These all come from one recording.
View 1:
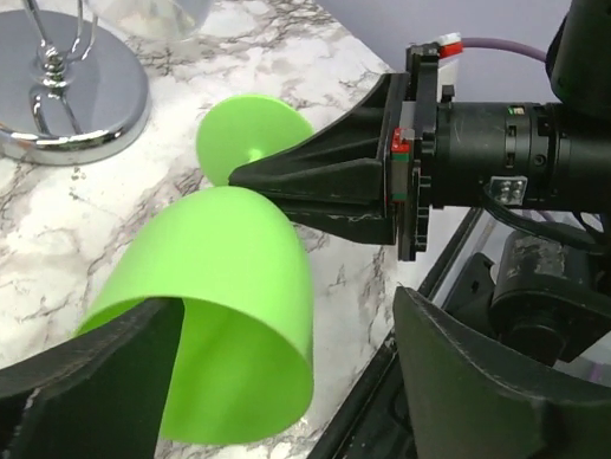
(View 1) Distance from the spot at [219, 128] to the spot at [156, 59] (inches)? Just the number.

8.3

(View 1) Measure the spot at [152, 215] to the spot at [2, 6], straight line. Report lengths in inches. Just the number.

9.2

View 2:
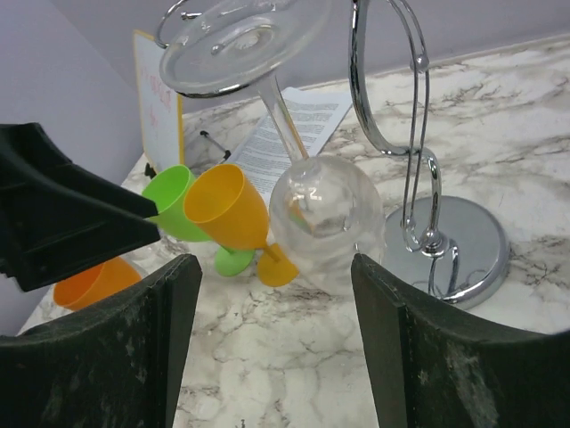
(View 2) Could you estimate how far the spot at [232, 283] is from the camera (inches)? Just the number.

20.6

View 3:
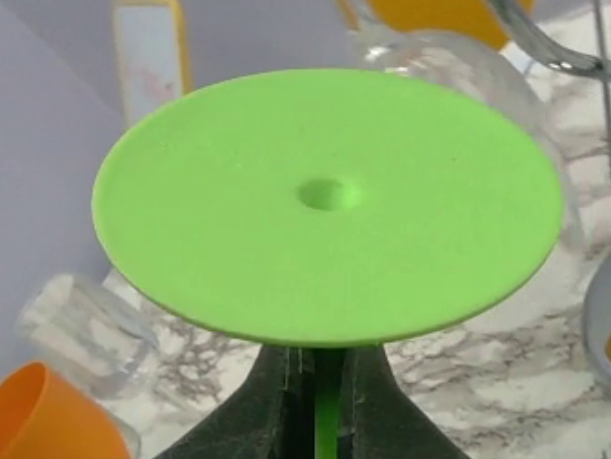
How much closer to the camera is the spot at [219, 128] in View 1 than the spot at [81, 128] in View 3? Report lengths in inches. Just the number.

30.3

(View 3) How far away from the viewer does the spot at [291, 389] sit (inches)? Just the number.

4.1

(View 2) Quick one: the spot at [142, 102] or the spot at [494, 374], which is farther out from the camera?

spot at [142, 102]

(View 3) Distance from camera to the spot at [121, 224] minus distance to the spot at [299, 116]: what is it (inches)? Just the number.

-0.9

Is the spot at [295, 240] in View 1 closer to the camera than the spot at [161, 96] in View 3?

yes

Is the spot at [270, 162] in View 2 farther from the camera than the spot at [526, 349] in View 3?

yes

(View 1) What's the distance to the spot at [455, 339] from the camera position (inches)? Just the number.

3.9

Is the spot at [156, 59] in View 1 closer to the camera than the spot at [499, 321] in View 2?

no

